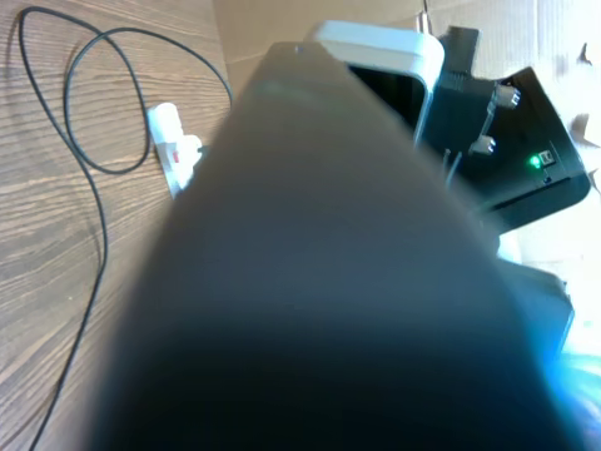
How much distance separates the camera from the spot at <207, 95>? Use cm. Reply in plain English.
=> Looking through the camera, the spot at <207, 95> is about 83.6 cm away.
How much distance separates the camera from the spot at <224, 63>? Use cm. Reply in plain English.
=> Looking through the camera, the spot at <224, 63> is about 93.8 cm away.
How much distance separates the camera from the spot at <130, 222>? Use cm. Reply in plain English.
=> Looking through the camera, the spot at <130, 222> is about 56.9 cm away.
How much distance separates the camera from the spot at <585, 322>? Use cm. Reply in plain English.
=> Looking through the camera, the spot at <585, 322> is about 97.7 cm away.
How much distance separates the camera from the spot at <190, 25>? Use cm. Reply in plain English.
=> Looking through the camera, the spot at <190, 25> is about 80.1 cm away.
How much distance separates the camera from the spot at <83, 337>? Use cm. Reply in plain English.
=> Looking through the camera, the spot at <83, 337> is about 46.6 cm away.
